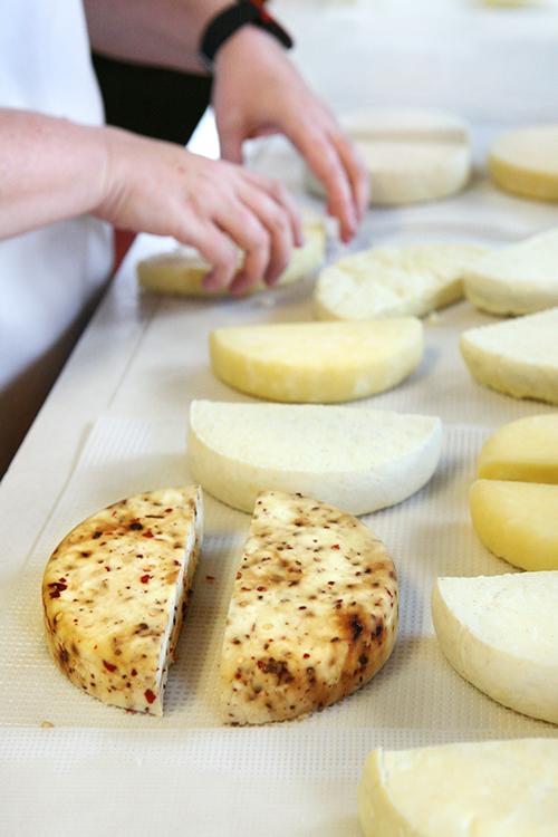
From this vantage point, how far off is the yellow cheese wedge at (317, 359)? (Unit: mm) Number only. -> 1295
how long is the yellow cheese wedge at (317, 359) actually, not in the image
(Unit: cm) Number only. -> 16.0
